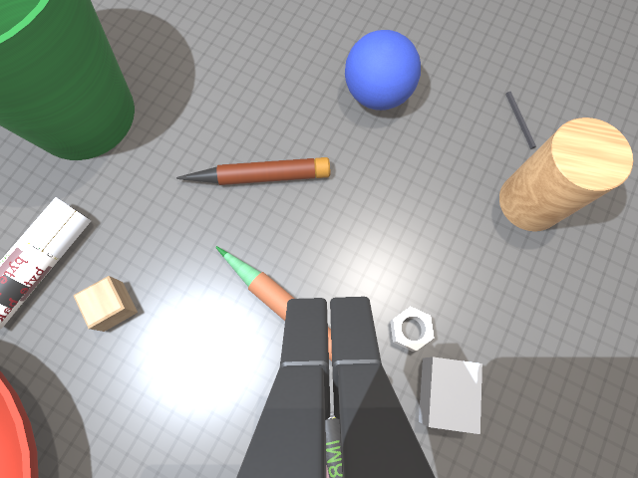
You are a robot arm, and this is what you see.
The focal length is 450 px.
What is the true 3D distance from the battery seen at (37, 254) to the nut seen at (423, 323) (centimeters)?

19.9 cm.

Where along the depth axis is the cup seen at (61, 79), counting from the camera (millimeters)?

196 mm.

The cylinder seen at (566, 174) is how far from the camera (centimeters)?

19.6 cm.

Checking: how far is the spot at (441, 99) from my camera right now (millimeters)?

276 mm.

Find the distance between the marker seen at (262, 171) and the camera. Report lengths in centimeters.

25.0 cm.

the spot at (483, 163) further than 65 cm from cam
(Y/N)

N.

